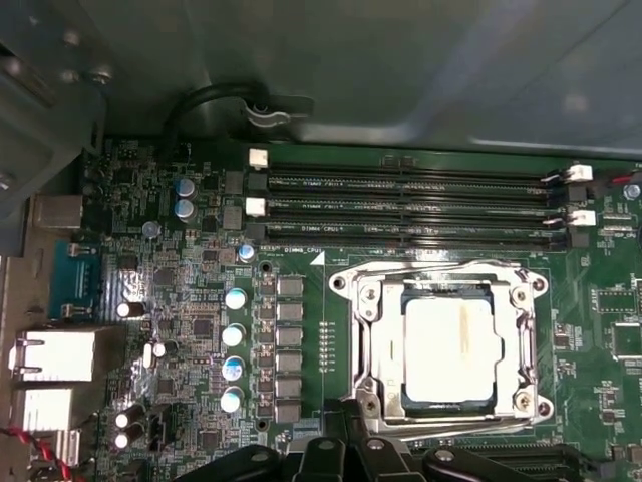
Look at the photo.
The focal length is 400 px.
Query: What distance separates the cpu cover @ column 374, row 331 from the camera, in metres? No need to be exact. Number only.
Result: 0.17
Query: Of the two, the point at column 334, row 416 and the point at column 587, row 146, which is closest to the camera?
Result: point at column 334, row 416
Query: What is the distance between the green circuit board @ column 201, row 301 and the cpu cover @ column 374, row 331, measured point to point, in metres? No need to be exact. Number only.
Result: 0.08
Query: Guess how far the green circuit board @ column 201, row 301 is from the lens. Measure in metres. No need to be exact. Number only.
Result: 0.17
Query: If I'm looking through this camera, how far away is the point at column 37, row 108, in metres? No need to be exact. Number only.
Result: 0.10
